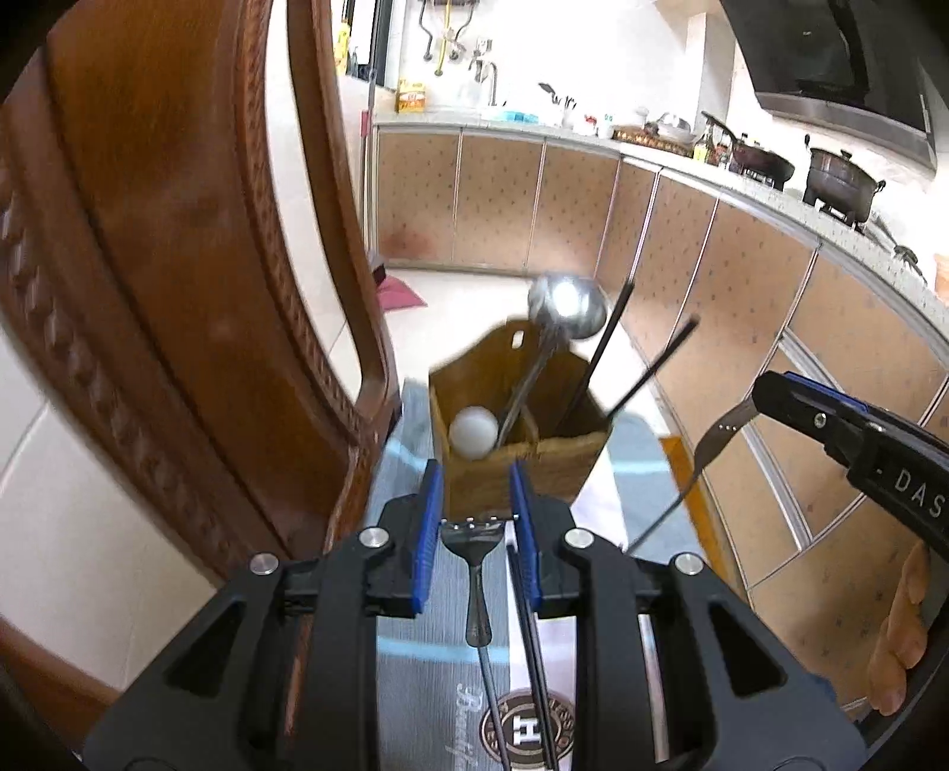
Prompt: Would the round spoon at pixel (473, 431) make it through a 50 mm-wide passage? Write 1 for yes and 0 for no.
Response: 1

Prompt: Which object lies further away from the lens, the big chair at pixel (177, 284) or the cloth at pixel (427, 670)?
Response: The cloth is deeper.

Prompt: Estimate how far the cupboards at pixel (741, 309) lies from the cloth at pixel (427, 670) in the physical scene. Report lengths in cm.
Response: Around 97.4 cm, point to point.

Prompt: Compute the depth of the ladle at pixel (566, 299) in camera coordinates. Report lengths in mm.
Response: It's roughly 273 mm from the lens.

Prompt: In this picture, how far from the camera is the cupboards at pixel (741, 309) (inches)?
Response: Maybe 29.0 in.

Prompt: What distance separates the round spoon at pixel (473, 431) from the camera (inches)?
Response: Around 9.7 in.

